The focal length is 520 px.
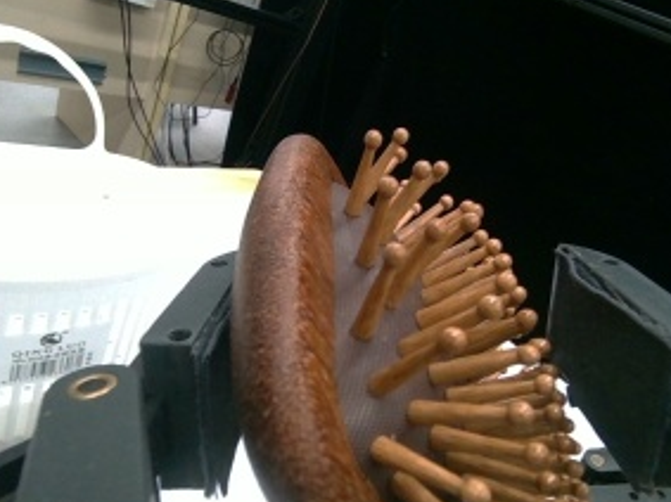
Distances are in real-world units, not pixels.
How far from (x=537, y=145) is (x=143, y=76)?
1126 millimetres

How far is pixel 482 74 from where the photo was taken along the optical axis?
50.65 inches

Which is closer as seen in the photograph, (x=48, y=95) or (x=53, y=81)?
(x=53, y=81)

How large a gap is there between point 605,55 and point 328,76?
0.728 m

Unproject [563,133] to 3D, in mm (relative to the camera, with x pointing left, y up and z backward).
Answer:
(-523, 270, -1158)

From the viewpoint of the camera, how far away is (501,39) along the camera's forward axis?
1.228 meters

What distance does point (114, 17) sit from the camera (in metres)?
1.380

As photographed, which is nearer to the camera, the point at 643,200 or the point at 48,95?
the point at 643,200

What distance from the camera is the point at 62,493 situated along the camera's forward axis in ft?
0.166

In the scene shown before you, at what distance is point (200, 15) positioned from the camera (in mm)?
1534

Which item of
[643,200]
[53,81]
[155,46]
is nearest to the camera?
[643,200]

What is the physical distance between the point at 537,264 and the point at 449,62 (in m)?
0.576

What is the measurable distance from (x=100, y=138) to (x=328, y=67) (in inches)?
49.95

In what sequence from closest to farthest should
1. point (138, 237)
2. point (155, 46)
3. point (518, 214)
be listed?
1. point (138, 237)
2. point (518, 214)
3. point (155, 46)

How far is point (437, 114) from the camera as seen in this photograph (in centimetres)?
140.6

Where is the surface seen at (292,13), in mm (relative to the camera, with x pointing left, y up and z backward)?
(113, 635, -1375)

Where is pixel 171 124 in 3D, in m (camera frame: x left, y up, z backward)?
(0.550, 0.428, -1.757)

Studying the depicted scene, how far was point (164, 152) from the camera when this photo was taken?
1787 millimetres

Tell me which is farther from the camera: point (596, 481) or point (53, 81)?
point (53, 81)

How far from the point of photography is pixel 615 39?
40.78 inches

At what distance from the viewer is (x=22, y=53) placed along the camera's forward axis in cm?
130.0

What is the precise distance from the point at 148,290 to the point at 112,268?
2.4 centimetres

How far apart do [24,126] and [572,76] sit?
68.33 inches
